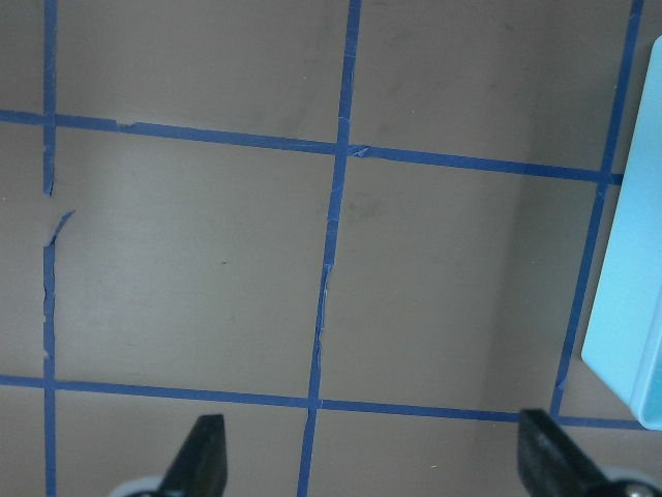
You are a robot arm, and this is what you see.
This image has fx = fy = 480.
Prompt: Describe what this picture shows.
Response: A greyish-brown surface is divided into a grid by blue lines, with part of a smooth light blue object at the right edge and dark gripper tips at the bottom.

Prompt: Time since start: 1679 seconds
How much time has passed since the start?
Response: 1679 seconds have passed since the start.

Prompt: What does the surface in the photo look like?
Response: It is a flat, plain greyish-brown surface marked with a grid of blue lines that look like tape.

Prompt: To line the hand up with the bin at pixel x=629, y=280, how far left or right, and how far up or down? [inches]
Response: 9.3 inches to the right and 0.4 inches up, roughly.

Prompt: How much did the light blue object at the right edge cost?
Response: I can't tell its price from the photo.

